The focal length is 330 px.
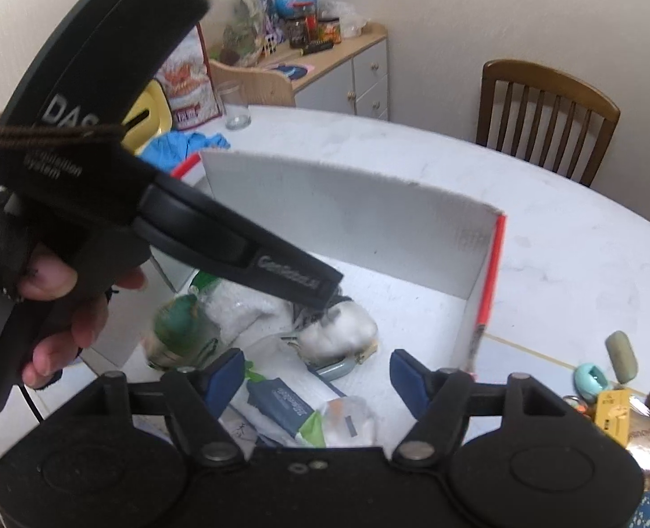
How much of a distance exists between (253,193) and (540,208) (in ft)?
1.148

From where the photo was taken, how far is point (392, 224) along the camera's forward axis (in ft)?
0.877

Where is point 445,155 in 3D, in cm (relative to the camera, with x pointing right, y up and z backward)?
(17.2, 15.7, -43.9)

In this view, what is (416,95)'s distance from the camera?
3.422 ft

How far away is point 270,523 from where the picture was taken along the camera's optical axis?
1.49 inches

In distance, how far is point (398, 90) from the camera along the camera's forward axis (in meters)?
1.060

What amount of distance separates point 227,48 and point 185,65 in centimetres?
23.9

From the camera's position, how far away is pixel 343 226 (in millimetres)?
296

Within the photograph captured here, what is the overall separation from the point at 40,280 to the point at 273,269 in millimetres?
78

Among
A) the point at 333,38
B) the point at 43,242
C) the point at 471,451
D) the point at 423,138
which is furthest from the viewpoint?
the point at 333,38

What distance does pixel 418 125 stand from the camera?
3.699 ft

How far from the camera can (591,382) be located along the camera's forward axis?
0.202 metres

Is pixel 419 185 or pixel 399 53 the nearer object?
pixel 419 185

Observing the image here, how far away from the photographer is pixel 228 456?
52 mm

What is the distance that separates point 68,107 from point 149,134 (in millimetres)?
549

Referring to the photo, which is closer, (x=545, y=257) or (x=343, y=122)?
(x=545, y=257)

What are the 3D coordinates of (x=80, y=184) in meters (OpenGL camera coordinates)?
(-0.066, 0.023, -0.071)

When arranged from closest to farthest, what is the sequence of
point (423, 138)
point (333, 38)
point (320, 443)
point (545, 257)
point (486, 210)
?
point (320, 443)
point (486, 210)
point (545, 257)
point (423, 138)
point (333, 38)

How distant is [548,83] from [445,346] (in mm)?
935

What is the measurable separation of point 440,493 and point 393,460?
0.041ft

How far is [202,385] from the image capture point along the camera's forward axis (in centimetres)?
9.1

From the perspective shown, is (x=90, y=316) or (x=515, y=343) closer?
(x=90, y=316)

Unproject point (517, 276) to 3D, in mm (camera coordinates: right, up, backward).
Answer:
(197, -11, -301)
